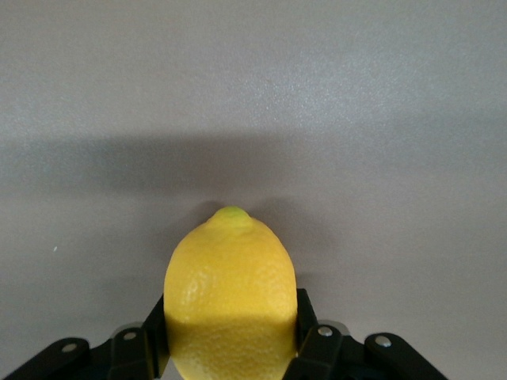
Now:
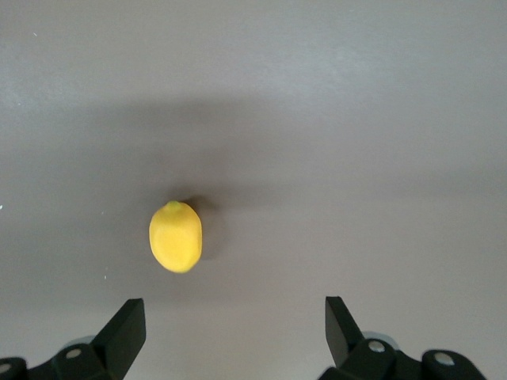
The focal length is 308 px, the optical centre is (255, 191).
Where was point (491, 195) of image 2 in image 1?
out of view
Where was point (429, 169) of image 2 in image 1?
out of view
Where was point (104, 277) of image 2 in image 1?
out of view
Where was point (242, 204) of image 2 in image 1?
[380, 235]
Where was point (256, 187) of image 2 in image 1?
[418, 192]
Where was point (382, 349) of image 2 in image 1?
on the gripper
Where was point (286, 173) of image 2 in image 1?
[493, 158]
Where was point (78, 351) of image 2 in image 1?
on the gripper
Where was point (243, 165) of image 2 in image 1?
[393, 137]
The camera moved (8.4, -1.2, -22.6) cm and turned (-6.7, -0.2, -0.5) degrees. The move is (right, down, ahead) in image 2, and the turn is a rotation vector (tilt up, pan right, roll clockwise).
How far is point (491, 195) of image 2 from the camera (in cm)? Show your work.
Match in image 1: out of view, so can't triangulate
Depth ≈ 38.3 cm
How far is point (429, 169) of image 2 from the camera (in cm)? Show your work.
Match in image 1: out of view, so can't triangulate
Depth ≈ 37.4 cm
